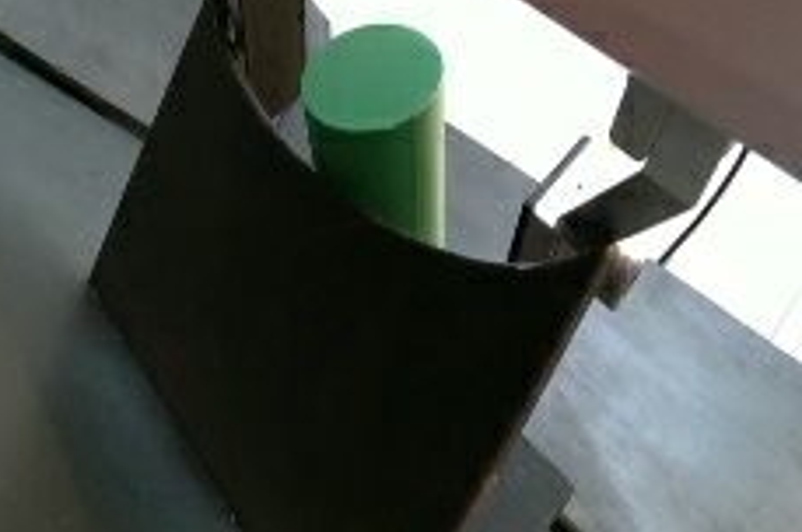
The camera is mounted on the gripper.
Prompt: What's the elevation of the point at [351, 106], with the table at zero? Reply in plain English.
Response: Its height is 6.9 cm.

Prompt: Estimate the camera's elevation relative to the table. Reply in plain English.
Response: It's 5.9 cm up.

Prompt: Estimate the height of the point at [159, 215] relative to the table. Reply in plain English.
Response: It's 2.6 cm up.

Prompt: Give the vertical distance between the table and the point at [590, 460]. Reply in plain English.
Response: It's 3.4 cm up.

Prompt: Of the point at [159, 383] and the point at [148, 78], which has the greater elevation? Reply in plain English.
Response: The point at [148, 78] is higher.

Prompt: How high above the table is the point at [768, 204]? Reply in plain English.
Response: Its height is 23.7 cm.

